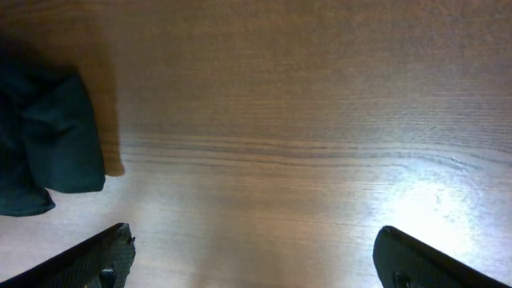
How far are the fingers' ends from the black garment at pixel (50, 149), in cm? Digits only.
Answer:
30.0
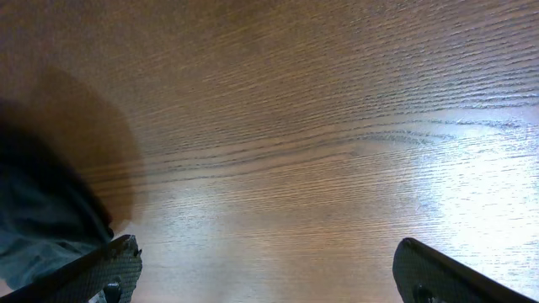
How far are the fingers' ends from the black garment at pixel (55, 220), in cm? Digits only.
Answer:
28.2
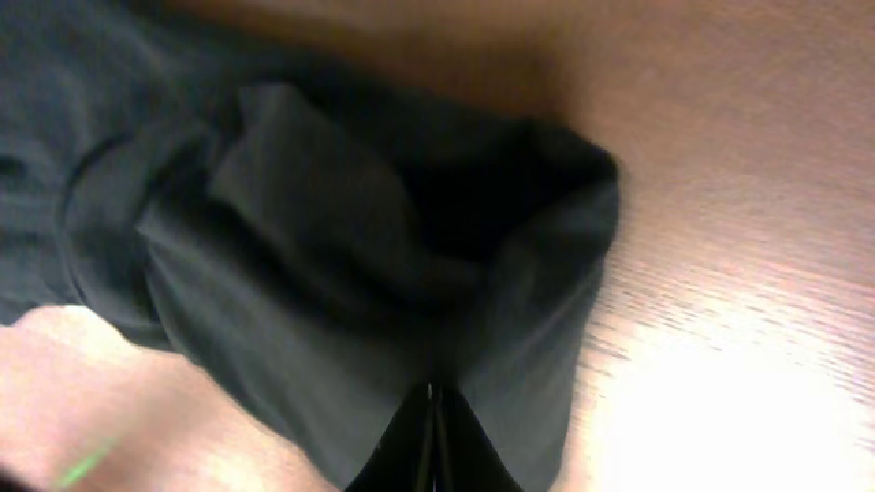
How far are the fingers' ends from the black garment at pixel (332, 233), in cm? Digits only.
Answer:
9.5
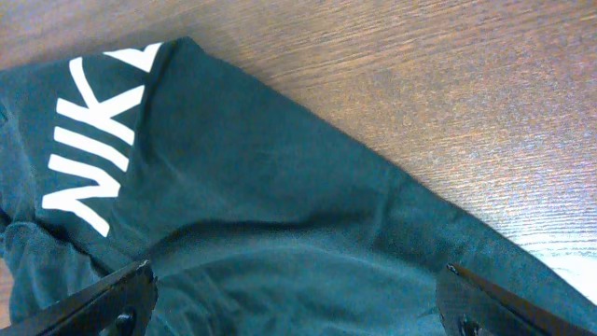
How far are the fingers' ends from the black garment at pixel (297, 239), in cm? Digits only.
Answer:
17.1
